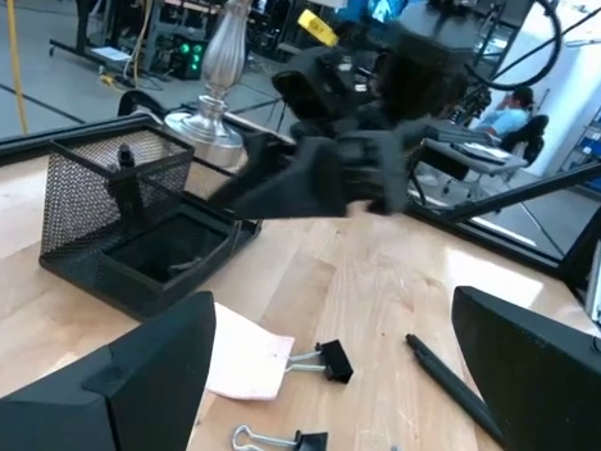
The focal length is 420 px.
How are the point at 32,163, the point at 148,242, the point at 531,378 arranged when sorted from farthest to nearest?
the point at 32,163
the point at 148,242
the point at 531,378

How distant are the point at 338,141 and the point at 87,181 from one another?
0.568ft

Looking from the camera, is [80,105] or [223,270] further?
[80,105]

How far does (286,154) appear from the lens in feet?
1.164

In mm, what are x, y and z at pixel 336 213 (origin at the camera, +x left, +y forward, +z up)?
(-26, 306, 9)

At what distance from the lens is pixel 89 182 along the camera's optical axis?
11.01 inches

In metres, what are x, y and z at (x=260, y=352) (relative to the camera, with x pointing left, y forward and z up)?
(0.030, 0.306, -0.095)

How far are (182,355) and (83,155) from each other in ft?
0.857

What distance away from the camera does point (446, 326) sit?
0.441 meters

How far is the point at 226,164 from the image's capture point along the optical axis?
62.7cm

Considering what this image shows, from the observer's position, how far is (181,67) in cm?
377.0

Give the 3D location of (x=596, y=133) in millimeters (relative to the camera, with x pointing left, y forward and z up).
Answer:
(-2845, 4015, 881)

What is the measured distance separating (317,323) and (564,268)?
555 millimetres

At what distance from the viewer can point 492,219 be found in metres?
0.785

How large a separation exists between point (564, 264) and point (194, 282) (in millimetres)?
658

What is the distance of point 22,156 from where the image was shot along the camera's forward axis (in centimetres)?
42.1

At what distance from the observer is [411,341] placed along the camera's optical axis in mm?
385

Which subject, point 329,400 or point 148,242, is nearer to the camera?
point 329,400

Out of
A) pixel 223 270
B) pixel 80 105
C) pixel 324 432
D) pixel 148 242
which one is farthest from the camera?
pixel 80 105

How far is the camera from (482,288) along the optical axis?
0.559 meters

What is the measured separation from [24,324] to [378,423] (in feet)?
0.800

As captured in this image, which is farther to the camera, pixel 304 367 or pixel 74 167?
pixel 304 367

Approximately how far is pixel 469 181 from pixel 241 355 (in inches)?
38.78
